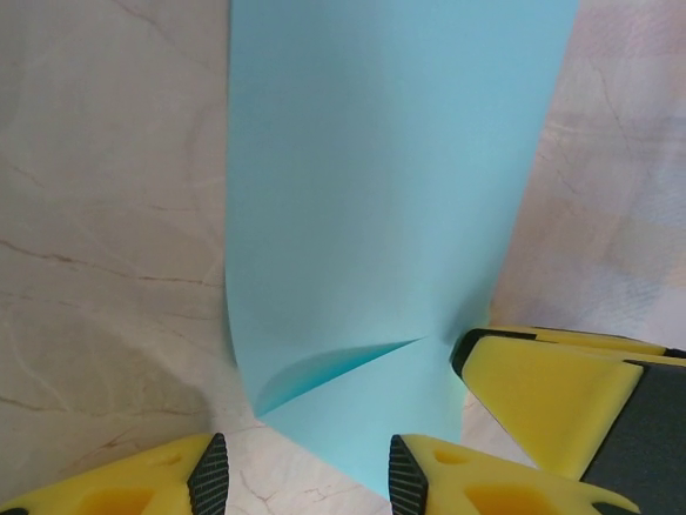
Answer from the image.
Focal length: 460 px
Exercise: find the lateral displacement from the fingertips to the paper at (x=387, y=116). Give it in centimeters. Positive means right.
1.6
Compute the up-down displacement of the paper from the gripper's pointing axis in the gripper's own frame. Give it in centimeters. Positive means up.
6.2
How much more forward travel do the fingers need to be level with the paper? Give it in centimeters.
3.2
